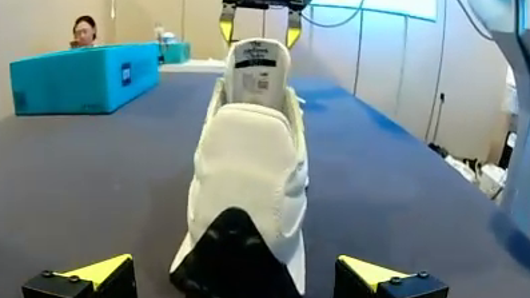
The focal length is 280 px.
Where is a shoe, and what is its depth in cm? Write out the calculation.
Location: (236, 263)
Endpoints: (195, 165), (305, 189)
Size in the image = sqrt((305 - 195)**2 + (189 - 165)**2) = 113 px
Real size ~ 5.7 cm
Depth = focal length * real size / size in the image = 280 * 5.7 / 113 = 14.1 cm
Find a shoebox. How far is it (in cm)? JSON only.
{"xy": [95, 79], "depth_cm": 52.4}
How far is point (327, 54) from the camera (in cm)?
214.6
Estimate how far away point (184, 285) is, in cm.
16.7
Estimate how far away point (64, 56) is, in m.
0.50
